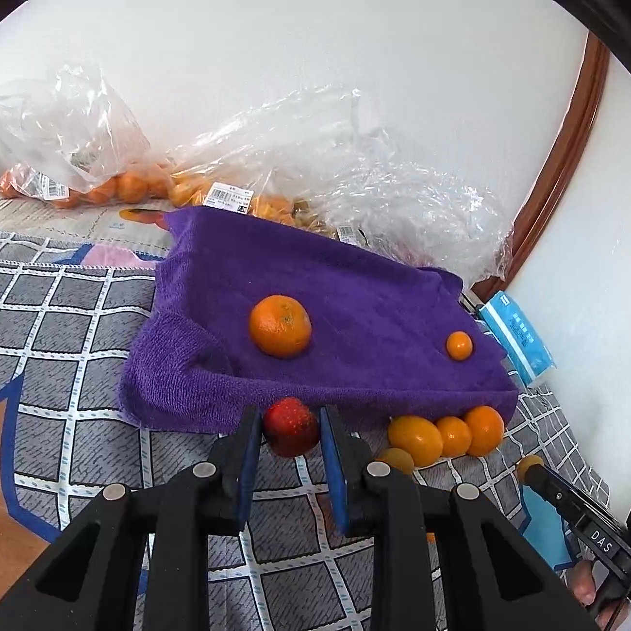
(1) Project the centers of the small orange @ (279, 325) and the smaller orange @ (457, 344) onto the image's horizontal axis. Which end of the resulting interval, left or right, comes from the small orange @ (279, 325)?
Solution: left
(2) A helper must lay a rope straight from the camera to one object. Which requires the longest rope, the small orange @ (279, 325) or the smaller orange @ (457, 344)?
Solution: the smaller orange
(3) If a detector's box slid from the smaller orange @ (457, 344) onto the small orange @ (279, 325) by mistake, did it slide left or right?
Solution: left
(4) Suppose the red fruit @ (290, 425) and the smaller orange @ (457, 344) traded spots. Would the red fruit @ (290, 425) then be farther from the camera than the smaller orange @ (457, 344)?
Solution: yes
